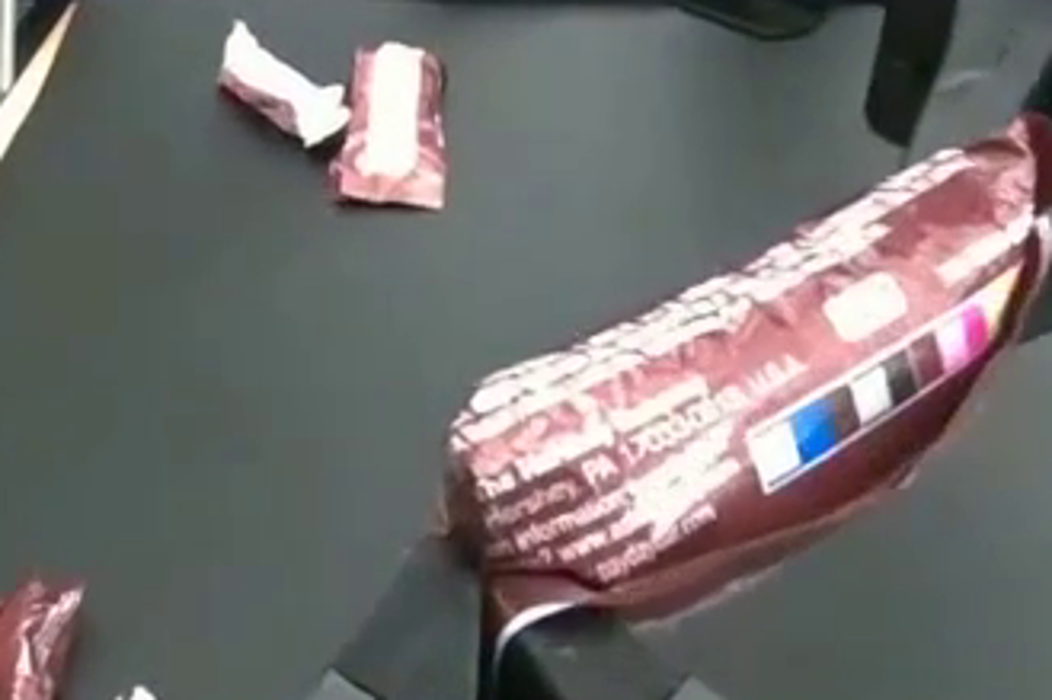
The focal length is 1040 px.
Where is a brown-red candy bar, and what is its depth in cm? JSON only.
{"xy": [669, 452], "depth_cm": 9.6}
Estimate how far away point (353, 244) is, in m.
0.380
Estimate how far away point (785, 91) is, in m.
0.440
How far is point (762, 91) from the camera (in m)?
0.441
